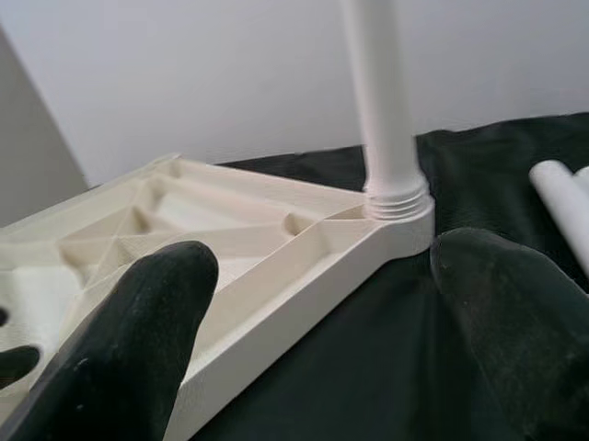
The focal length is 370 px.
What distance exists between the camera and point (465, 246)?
0.085m

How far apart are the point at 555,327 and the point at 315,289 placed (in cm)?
17.1

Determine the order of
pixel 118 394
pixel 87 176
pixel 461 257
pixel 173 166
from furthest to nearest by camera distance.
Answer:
pixel 87 176 → pixel 173 166 → pixel 461 257 → pixel 118 394

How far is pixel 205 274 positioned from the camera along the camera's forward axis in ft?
0.300

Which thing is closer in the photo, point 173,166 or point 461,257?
point 461,257

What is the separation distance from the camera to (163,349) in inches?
2.73

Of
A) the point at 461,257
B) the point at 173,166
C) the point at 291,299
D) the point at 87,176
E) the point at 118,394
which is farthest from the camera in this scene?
the point at 87,176

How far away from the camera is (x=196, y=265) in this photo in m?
0.086

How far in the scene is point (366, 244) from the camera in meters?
0.249

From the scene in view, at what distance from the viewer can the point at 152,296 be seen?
6.7cm

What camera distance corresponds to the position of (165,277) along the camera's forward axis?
7.3cm

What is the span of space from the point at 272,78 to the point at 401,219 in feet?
1.298

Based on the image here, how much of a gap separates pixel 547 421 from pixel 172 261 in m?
0.074

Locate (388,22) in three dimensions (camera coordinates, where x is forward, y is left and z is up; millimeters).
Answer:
(219, -56, 113)

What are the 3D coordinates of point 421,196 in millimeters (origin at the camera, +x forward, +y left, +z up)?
(255, -87, 13)

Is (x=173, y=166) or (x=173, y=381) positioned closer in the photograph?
(x=173, y=381)

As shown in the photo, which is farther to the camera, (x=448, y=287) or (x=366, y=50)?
(x=366, y=50)

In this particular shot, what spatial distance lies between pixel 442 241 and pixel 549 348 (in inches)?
1.65

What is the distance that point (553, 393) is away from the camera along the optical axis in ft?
0.198

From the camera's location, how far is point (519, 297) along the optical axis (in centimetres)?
6.6

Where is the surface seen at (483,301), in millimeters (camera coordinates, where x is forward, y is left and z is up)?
(76, -39, -18)

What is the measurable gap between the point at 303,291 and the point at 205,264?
133mm

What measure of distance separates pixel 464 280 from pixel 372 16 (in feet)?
0.611
